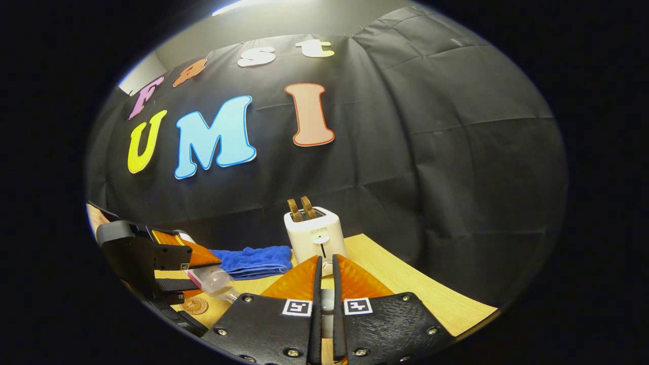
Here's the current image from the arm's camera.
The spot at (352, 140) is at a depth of 0.62 m.
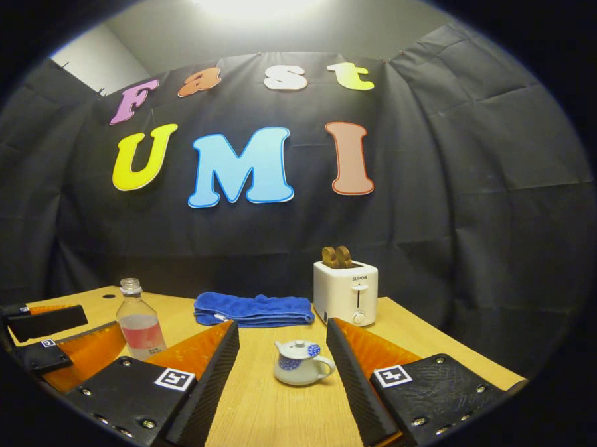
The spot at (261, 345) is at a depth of 0.36 m.
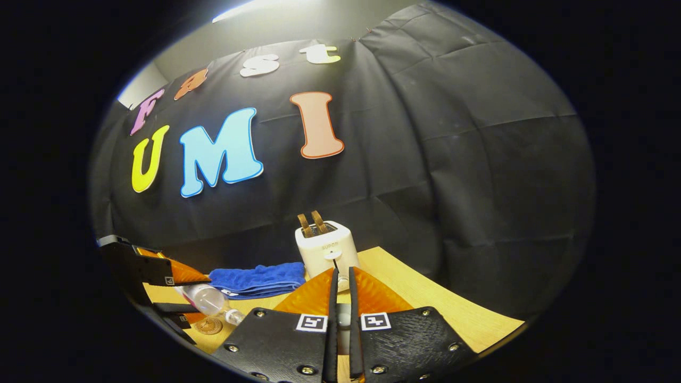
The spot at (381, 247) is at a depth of 0.60 m.
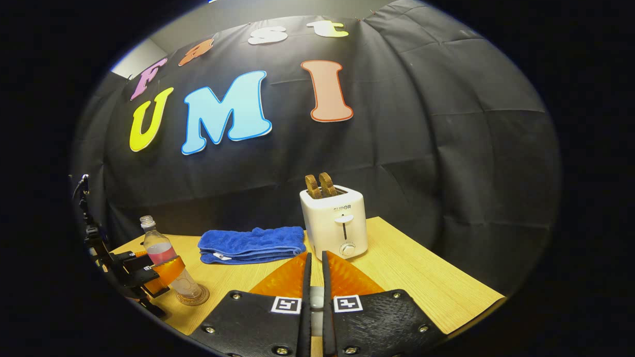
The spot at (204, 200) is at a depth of 0.47 m.
